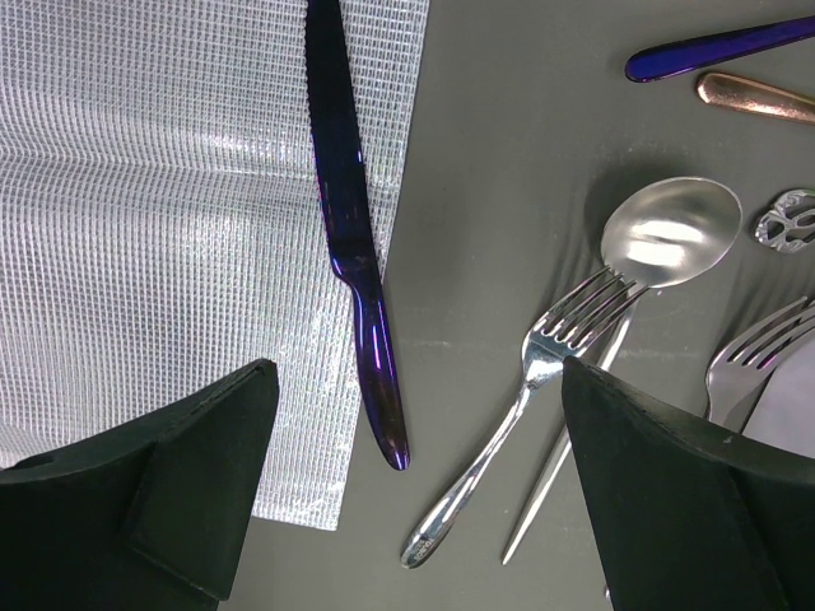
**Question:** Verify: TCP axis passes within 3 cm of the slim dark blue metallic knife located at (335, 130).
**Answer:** no

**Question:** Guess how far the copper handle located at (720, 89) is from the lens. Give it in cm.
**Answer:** 18.1

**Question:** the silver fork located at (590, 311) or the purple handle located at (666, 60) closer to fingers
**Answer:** silver fork

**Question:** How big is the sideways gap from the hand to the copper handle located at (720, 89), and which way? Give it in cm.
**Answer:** right: 11.1

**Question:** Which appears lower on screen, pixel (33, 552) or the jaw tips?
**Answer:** pixel (33, 552)

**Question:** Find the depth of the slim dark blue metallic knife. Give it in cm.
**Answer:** 18.9

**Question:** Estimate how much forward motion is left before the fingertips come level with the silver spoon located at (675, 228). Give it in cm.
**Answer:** 5.8

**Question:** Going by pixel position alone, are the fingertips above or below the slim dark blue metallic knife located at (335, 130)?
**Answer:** below

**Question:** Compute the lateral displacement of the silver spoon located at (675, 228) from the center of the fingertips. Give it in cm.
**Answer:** right: 9.5

